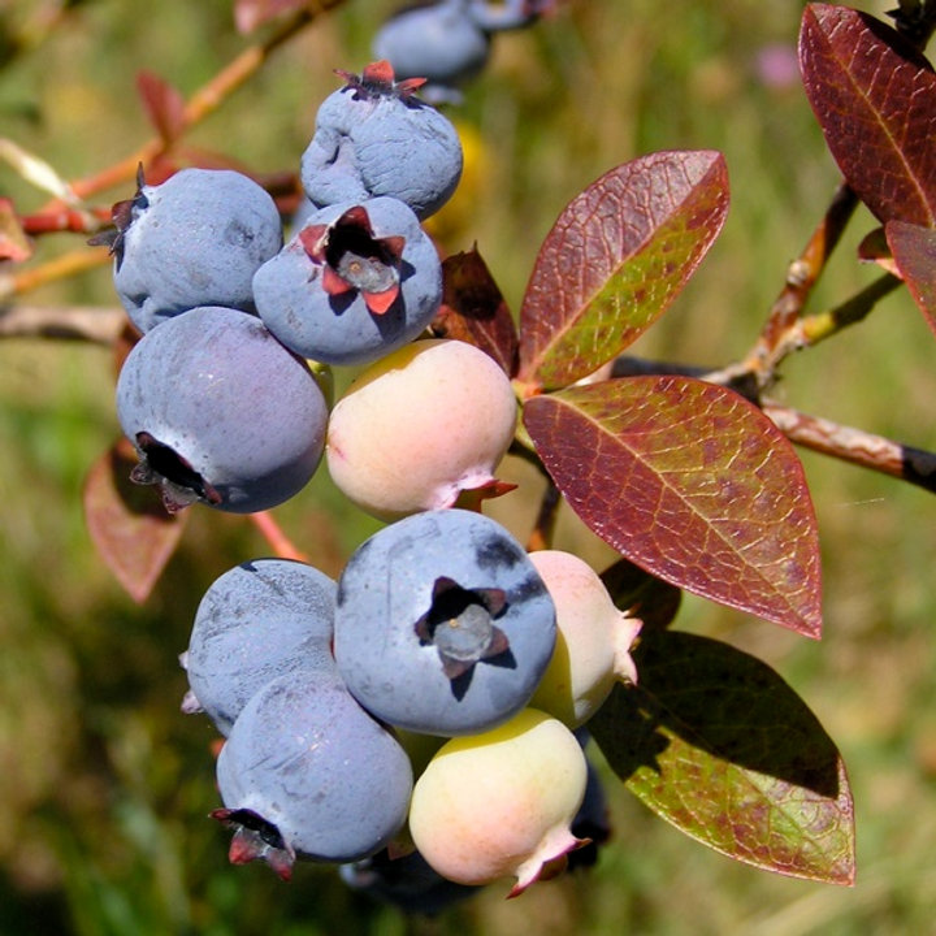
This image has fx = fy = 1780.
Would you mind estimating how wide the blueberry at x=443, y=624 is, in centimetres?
1.4 centimetres

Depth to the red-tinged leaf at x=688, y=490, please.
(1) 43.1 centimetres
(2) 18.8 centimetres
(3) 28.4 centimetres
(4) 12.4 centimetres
(4) 12.4 centimetres

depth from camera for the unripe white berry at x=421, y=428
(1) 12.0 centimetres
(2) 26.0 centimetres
(1) 12.0 centimetres

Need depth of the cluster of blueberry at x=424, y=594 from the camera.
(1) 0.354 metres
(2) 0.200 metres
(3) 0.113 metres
(3) 0.113 metres

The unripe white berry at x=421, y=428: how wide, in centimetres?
1.4 centimetres

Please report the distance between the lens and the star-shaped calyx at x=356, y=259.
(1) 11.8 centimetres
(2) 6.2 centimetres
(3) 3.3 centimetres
(1) 11.8 centimetres

